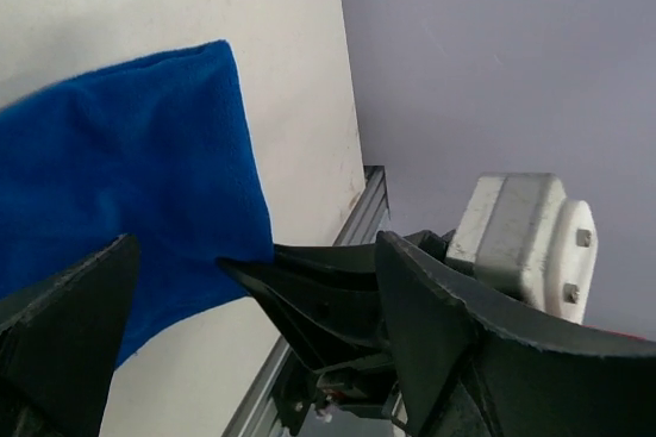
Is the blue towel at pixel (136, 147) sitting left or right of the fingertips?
left
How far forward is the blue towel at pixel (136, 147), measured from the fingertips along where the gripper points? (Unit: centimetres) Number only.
7.1
